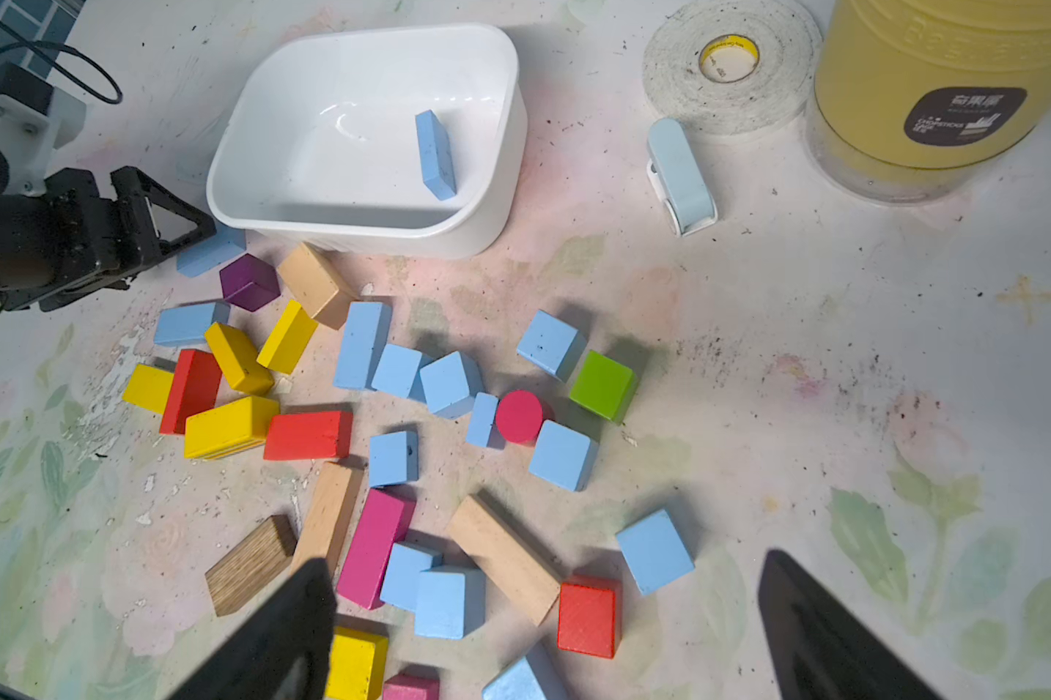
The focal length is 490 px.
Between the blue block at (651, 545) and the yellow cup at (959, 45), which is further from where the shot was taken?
the blue block
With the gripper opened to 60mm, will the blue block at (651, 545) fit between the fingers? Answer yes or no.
yes
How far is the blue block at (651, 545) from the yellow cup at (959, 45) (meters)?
0.25m
